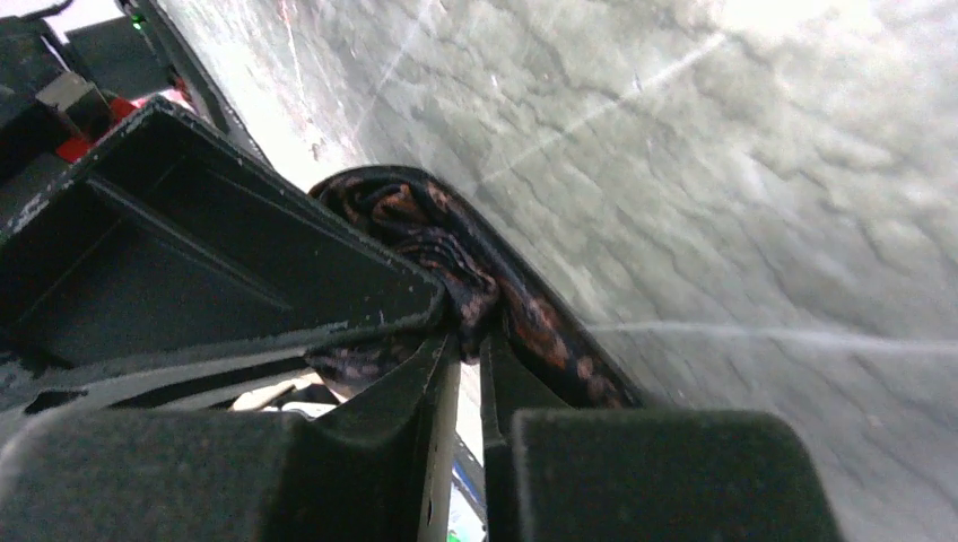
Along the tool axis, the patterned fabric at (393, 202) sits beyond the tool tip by 1.8 cm.
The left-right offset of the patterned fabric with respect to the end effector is 2.0 cm to the left.
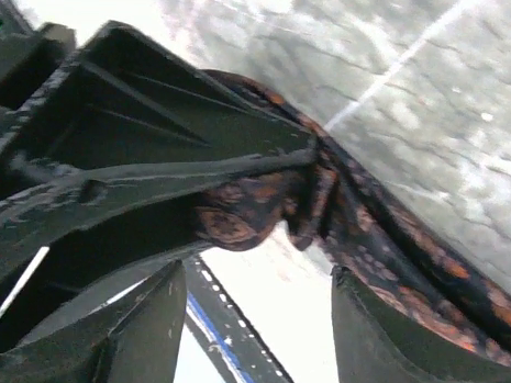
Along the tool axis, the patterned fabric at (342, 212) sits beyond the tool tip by 3.1 cm.
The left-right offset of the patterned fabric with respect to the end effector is 3.0 cm to the right.
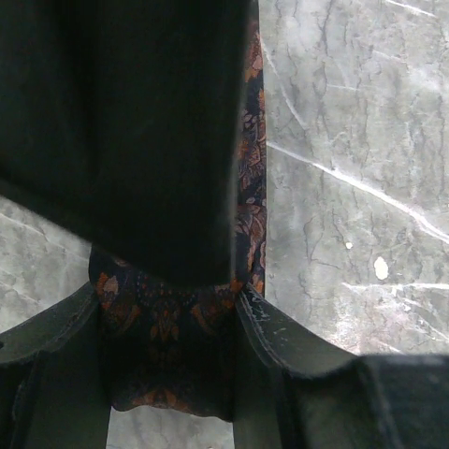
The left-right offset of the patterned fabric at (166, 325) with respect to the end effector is 0.1 cm to the left.
